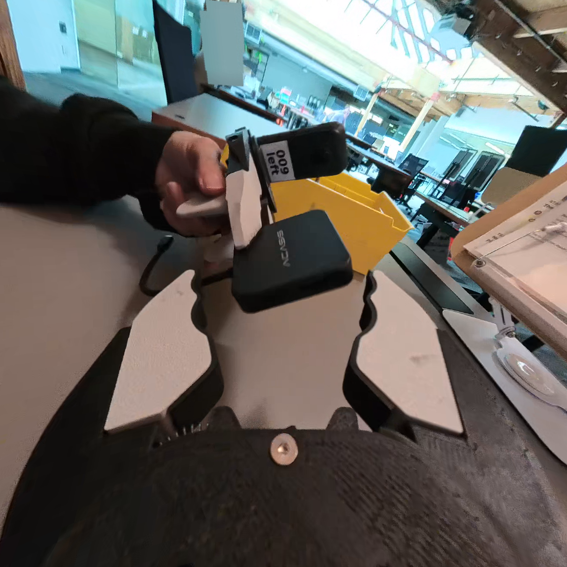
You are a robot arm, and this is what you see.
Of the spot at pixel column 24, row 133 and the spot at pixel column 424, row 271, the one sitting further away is the spot at pixel column 424, row 271.
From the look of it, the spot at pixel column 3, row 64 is 54.8 centimeters from the camera.
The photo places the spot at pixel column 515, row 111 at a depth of 493.8 centimeters.
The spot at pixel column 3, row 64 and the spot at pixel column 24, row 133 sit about 64.2 centimeters from each other.
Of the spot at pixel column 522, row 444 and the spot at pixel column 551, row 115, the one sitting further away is the spot at pixel column 551, row 115.
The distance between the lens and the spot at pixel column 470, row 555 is 3.8 centimeters.
